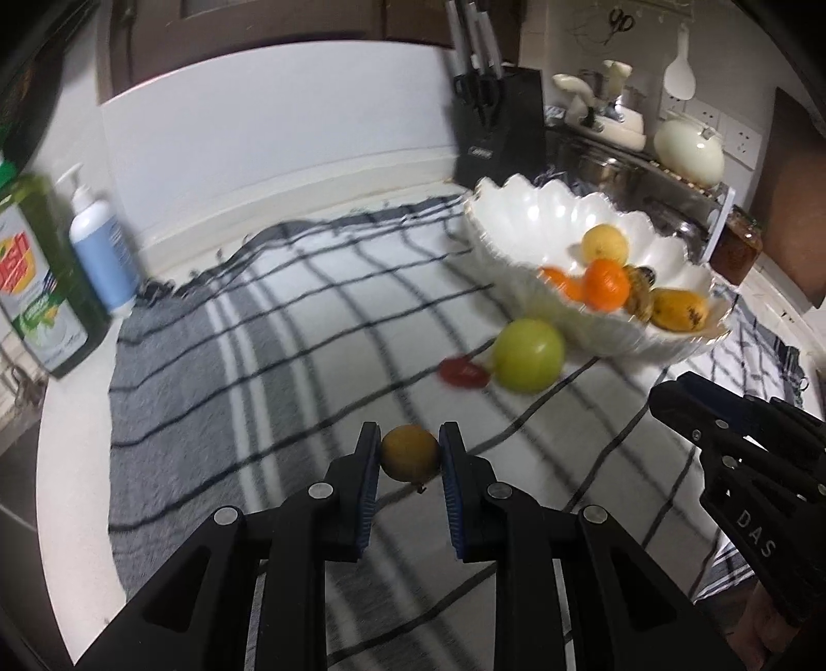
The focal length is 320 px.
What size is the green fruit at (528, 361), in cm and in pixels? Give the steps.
Actual size ≈ 4.7 cm
Edge pixels: (528, 318), (528, 393)
Apparent size = 393 − 318 = 75 px
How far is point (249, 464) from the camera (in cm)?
16.3
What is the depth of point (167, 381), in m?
0.197
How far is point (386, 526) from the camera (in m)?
0.144
